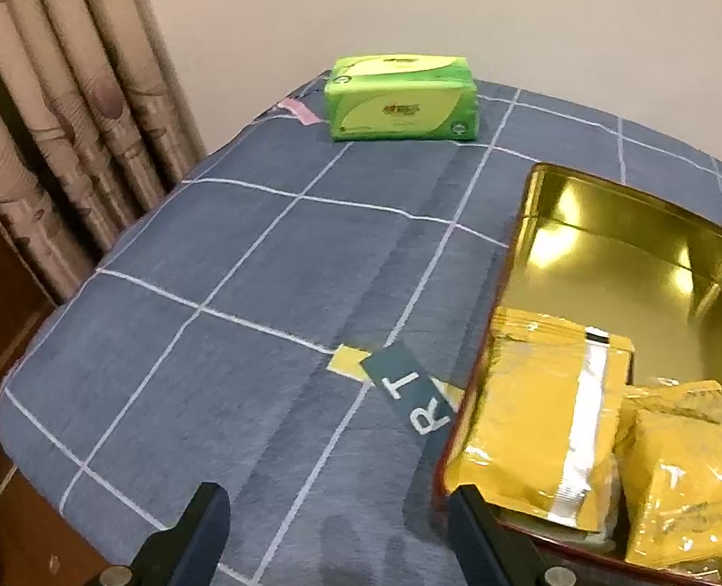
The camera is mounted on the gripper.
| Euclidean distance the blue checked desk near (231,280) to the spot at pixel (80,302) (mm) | 132 |
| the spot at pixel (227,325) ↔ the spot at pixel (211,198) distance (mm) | 152 |
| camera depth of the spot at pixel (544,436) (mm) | 161 |
